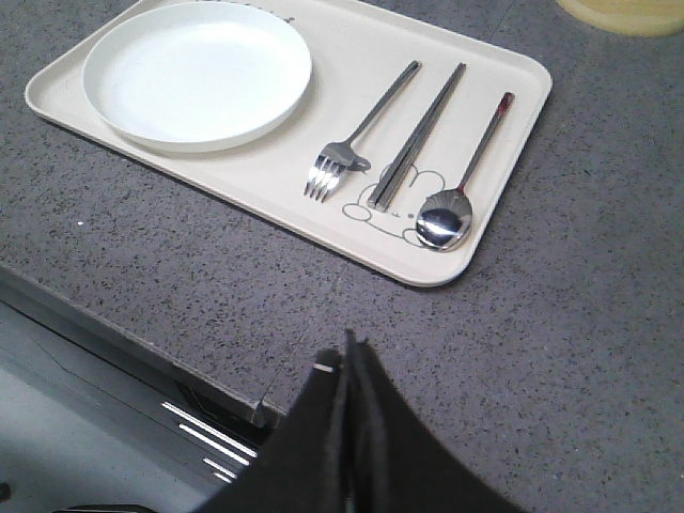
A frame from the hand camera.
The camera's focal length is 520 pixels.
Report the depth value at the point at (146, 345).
about 12.5 in
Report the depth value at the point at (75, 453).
about 42.9 in
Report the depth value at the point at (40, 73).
about 17.1 in
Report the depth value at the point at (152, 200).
about 15.0 in
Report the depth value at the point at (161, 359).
about 12.5 in
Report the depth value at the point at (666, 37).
about 20.3 in
